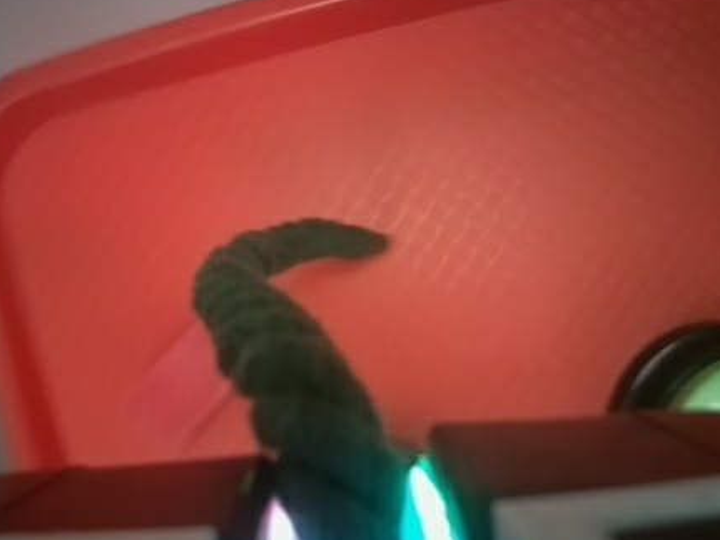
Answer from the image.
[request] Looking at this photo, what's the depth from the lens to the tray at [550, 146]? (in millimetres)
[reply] approx. 228 mm
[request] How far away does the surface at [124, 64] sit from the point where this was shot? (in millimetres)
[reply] approx. 226 mm
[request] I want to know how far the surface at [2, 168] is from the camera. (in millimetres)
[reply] approx. 238 mm
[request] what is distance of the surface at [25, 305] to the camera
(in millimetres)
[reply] approx. 239 mm
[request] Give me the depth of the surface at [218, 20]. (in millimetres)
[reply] approx. 224 mm
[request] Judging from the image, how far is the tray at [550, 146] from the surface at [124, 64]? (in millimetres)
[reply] approx. 178 mm
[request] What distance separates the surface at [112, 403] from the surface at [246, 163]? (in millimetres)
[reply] approx. 121 mm
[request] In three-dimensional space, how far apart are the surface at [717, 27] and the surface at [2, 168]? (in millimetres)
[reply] approx. 313 mm
